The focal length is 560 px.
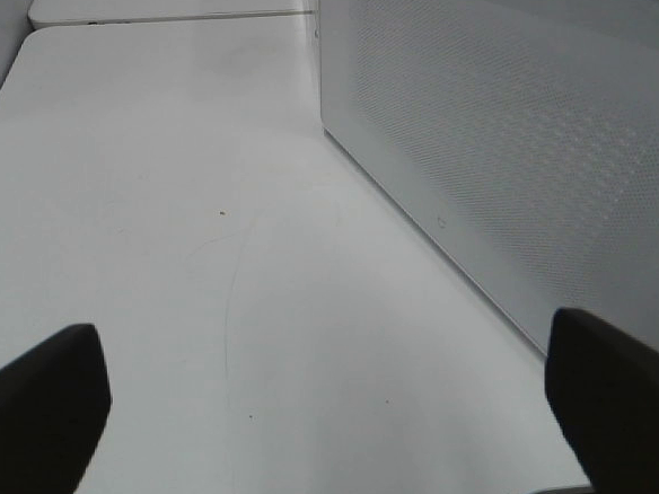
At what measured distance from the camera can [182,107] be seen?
58.7 centimetres

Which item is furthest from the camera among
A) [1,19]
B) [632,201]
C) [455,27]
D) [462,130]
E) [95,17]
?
[95,17]

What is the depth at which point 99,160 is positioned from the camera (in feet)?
1.77

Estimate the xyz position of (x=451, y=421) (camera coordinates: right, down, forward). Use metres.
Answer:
(0.081, 0.115, 0.374)

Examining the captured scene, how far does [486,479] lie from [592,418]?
273mm

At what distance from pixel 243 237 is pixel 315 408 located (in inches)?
6.45

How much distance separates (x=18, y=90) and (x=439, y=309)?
0.51m

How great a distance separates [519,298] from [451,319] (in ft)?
0.18

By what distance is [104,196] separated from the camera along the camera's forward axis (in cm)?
50.8

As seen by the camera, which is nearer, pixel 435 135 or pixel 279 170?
pixel 435 135

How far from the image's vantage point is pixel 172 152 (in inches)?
21.39

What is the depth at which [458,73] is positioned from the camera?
0.34 meters

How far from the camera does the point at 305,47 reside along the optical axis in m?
0.65

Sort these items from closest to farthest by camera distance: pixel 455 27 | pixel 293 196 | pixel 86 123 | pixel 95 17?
pixel 455 27 → pixel 293 196 → pixel 86 123 → pixel 95 17

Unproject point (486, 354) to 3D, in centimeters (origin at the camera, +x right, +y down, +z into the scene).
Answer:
(11.3, 7.7, 40.4)

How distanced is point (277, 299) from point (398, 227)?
124mm

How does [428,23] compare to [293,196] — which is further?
[293,196]

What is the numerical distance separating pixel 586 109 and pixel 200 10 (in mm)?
576

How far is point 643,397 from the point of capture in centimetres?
9.1

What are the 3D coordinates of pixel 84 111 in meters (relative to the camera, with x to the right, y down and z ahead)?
(-0.258, -0.143, 0.586)

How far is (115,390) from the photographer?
0.39 meters

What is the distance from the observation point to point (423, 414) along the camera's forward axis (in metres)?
0.38

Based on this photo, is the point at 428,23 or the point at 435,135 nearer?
the point at 428,23
